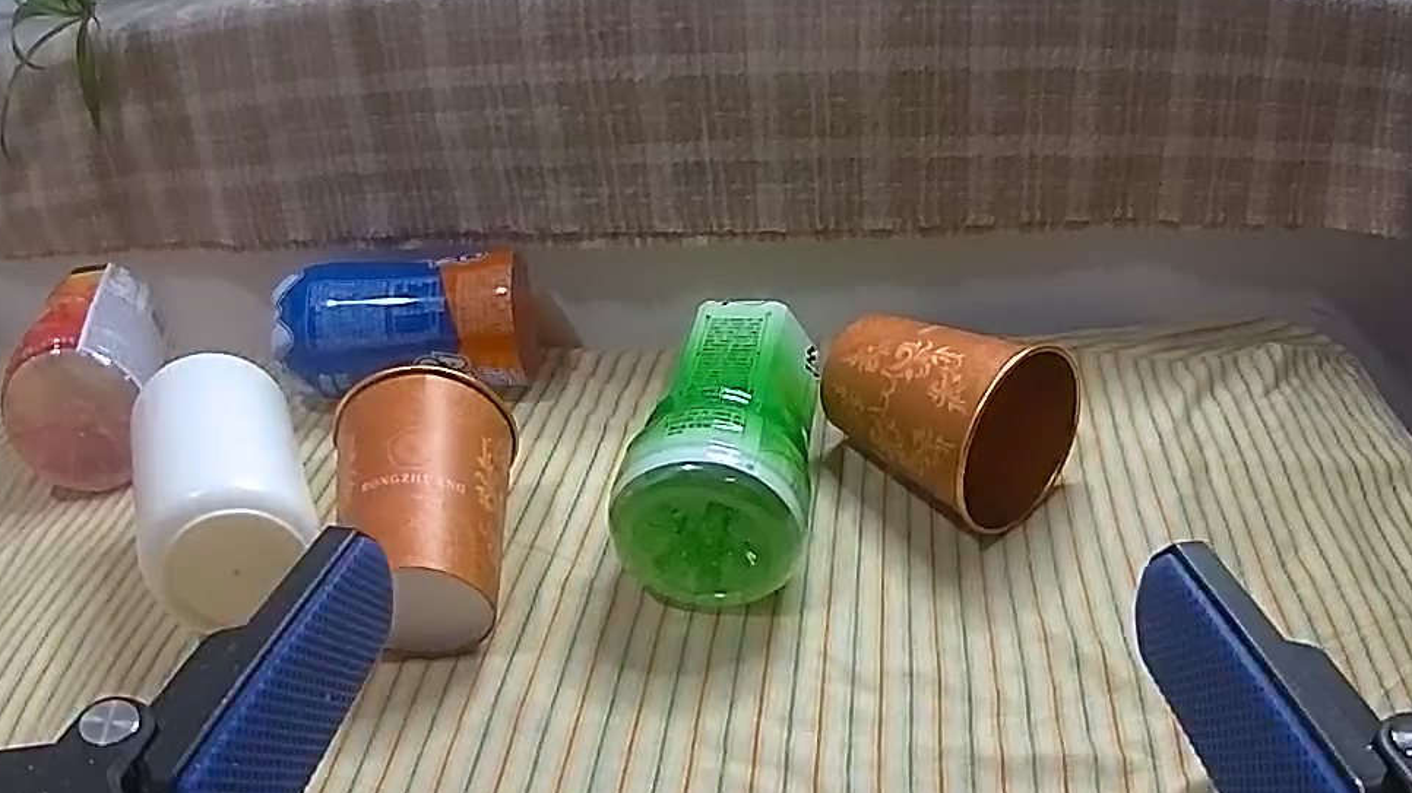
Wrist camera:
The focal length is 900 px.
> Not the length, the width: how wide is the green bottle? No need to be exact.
6 cm
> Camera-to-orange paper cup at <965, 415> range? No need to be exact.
30 cm
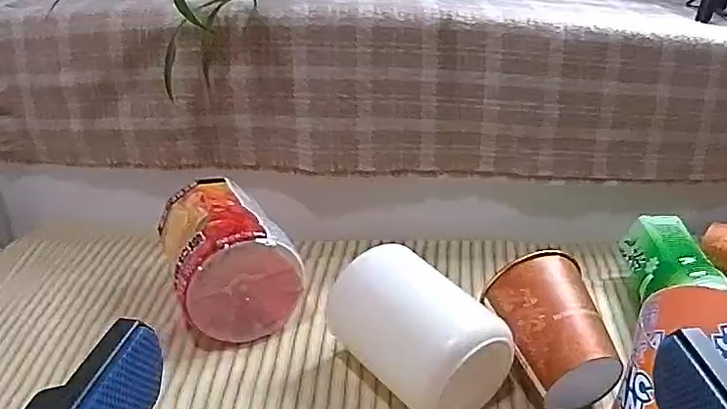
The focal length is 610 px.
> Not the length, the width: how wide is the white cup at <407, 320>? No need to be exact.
7 cm
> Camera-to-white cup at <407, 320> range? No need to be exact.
32 cm
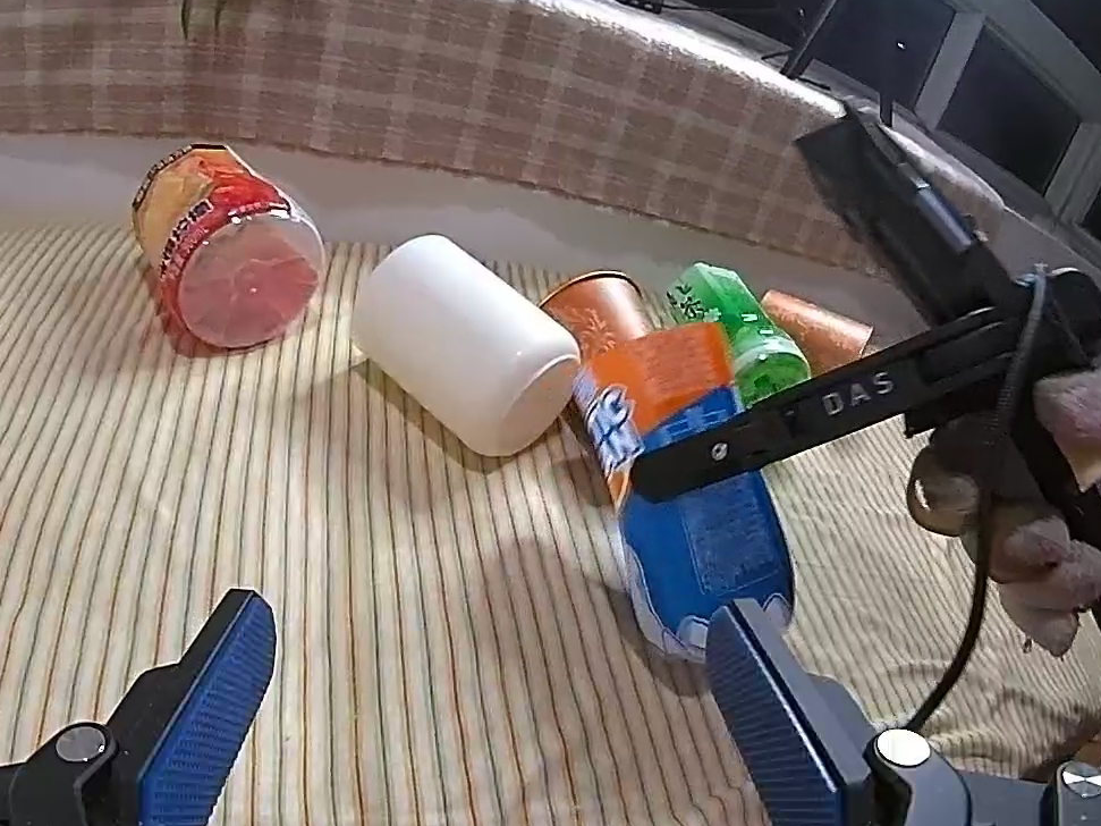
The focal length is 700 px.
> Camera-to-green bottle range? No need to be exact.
38 cm
